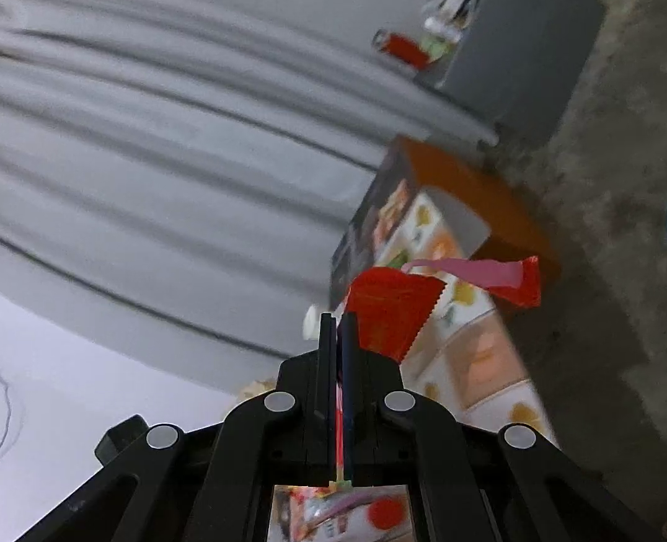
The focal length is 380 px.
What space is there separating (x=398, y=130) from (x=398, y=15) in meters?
0.40

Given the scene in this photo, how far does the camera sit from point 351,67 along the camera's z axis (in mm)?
1073

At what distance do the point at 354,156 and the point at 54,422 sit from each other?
1.75 metres

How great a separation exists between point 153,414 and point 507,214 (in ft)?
5.33

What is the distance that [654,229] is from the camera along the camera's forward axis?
559mm

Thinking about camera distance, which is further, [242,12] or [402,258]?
[242,12]

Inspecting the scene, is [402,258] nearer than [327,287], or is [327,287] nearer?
[402,258]

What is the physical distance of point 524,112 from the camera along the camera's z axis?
36.16 inches

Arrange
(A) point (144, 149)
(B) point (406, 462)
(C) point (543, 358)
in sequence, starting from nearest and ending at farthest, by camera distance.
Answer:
(B) point (406, 462) → (C) point (543, 358) → (A) point (144, 149)

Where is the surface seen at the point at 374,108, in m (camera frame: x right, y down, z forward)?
(0.133, -0.523, 1.153)

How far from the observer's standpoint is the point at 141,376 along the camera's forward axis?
144.9 centimetres

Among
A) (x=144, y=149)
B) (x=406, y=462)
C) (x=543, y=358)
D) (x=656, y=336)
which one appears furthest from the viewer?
(x=144, y=149)

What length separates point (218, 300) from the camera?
4.985 feet

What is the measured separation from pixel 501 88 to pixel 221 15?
2.819 feet

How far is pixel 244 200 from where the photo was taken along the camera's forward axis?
1294mm

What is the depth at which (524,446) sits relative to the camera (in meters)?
0.06

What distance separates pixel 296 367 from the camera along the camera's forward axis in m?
0.10

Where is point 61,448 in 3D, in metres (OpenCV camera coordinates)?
(-1.226, 0.835, 1.264)

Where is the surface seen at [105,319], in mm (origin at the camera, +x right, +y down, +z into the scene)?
(-982, 230, 1432)

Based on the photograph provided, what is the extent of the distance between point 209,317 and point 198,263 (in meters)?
0.26

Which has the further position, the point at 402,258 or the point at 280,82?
the point at 280,82

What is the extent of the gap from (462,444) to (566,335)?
0.84 meters

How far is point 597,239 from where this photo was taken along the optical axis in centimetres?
70.7
